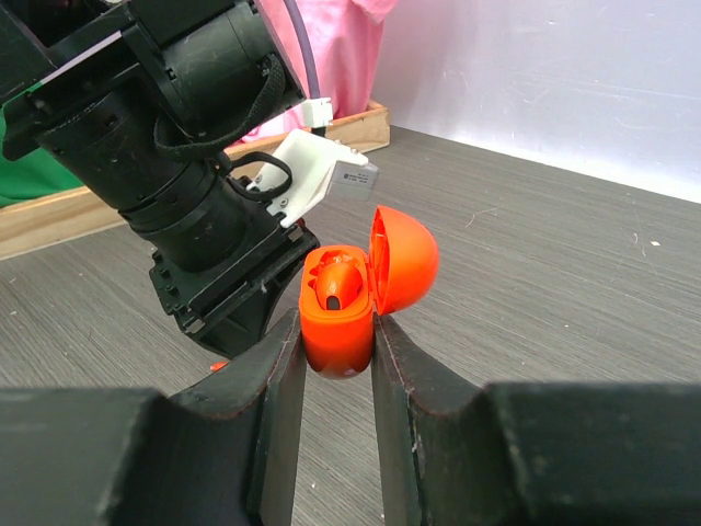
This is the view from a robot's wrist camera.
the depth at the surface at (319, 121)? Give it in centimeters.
28.6
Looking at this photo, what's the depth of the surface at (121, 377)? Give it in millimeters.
331
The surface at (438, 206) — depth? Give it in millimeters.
492
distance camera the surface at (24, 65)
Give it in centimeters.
15.4
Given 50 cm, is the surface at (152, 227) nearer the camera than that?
yes
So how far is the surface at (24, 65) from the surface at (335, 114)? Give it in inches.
18.4
